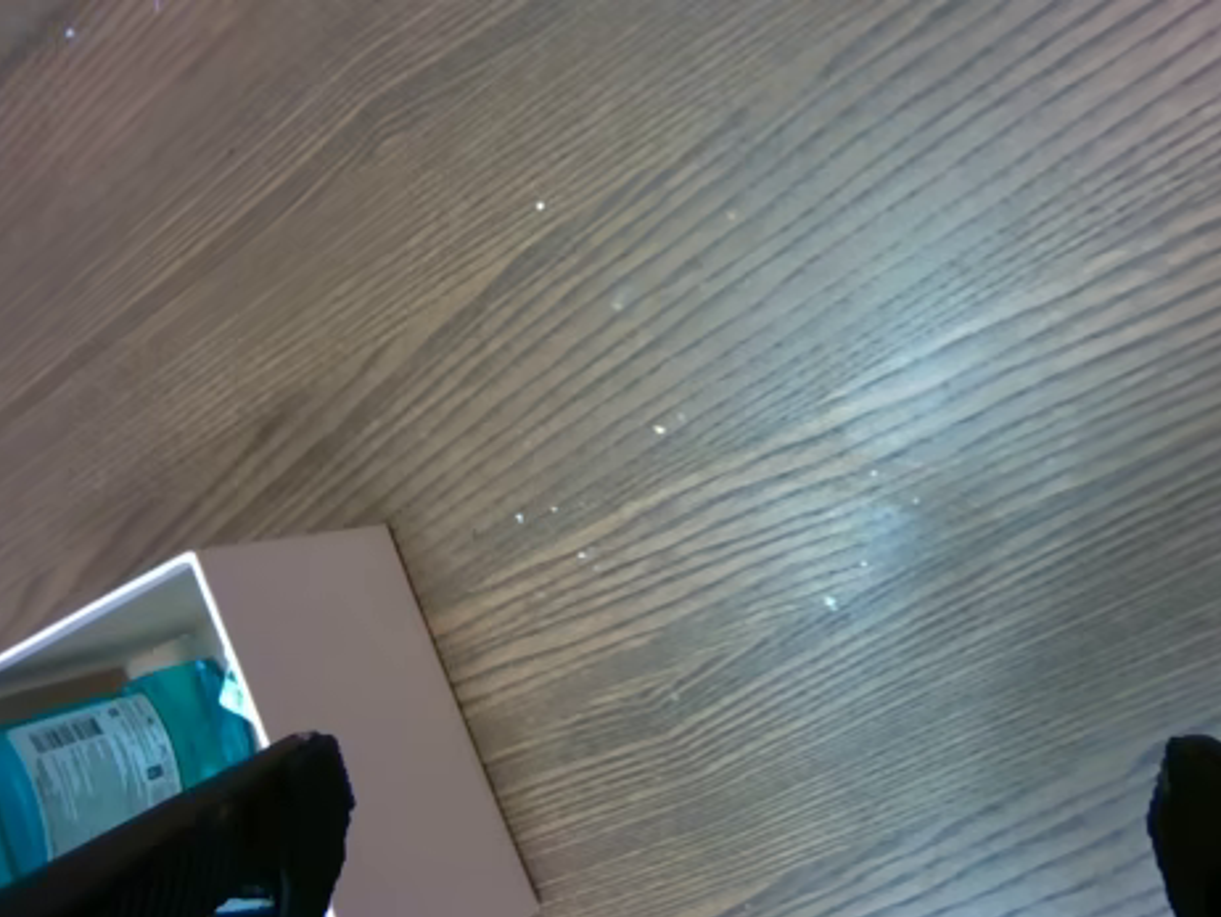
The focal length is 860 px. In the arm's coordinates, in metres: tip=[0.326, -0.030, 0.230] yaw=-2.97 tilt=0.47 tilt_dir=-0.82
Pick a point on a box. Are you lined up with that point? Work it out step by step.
Box: pixel (297, 609)
Going straight down, the gripper lands at: (910, 541)
Gap right in the image ≈ -0.224 m
Gap up in the image ≈ -0.027 m
Image right, in the arm's axes = (cos(yaw), sin(yaw)) = (cos(-2.97), sin(-2.97)) = (-0.985, -0.171)
Image up, in the arm's axes = (-sin(yaw), cos(yaw)) = (0.171, -0.985)
Move = gap right × image right + gap up × image up = -0.224 × (-0.985, -0.171) + (-0.027) × (0.171, -0.985) = (0.216, 0.065) m
Target = tip + move = (0.326, -0.030) + (0.216, 0.065) = (0.542, 0.035) m
Length of the move = √(0.216² + 0.065²) = 0.226 m
Lined up (within 0.02 m)? 0.226 ≥ 0.02, so no
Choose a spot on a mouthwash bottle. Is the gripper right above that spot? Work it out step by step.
Mouthwash bottle: pixel (19, 788)
Going straight down, the gripper lands at: (910, 541)
Gap right in the image ≈ -0.325 m
Gap up in the image ≈ -0.096 m
Image right, in the arm's axes = (cos(yaw), sin(yaw)) = (cos(-2.97), sin(-2.97)) = (-0.985, -0.171)
Image up, in the arm's axes = (-sin(yaw), cos(yaw)) = (0.171, -0.985)
Move = gap right × image right + gap up × image up = -0.325 × (-0.985, -0.171) + (-0.096) × (0.171, -0.985) = (0.304, 0.150) m
Target = tip + move = (0.326, -0.030) + (0.304, 0.150) = (0.630, 0.120) m
Length of the move = √(0.304² + 0.150²) = 0.339 m
Lined up (within 0.02 m)? 0.339 ≥ 0.02, so no
